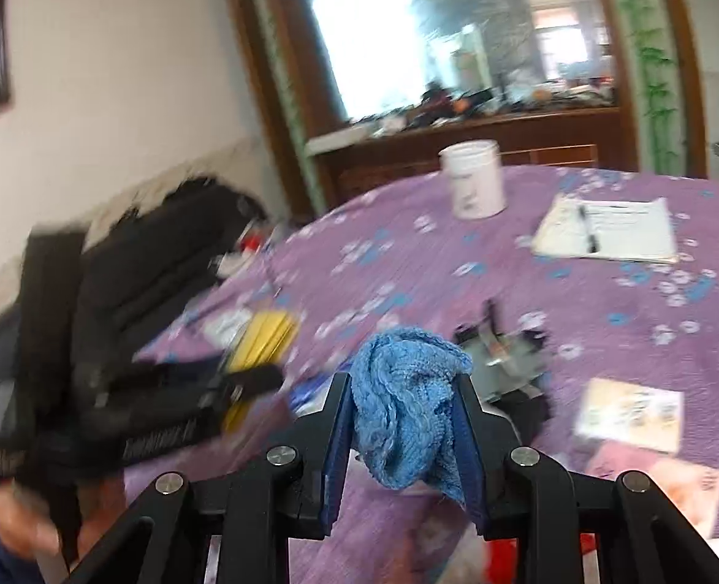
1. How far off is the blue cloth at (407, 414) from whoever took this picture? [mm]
107 mm.
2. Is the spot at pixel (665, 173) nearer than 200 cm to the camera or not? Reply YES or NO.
YES.
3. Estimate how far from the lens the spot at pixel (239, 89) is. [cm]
167.7 cm.
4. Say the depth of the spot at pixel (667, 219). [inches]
13.6 in.
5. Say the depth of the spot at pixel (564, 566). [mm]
43 mm.
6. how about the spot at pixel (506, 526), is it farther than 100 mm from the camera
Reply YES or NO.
NO.
